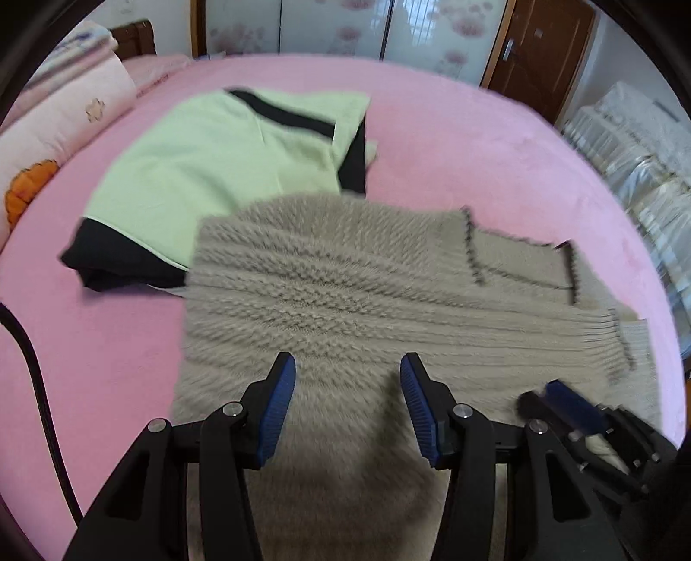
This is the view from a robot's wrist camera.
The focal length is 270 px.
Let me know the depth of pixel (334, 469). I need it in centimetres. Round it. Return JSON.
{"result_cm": 10}
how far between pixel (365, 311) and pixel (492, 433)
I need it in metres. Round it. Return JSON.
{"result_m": 0.09}
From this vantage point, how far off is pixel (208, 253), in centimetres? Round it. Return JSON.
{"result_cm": 13}
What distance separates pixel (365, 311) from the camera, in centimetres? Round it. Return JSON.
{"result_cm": 14}
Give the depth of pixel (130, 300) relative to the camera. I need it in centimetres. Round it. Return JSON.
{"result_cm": 14}
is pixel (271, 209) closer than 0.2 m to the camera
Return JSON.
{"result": true}
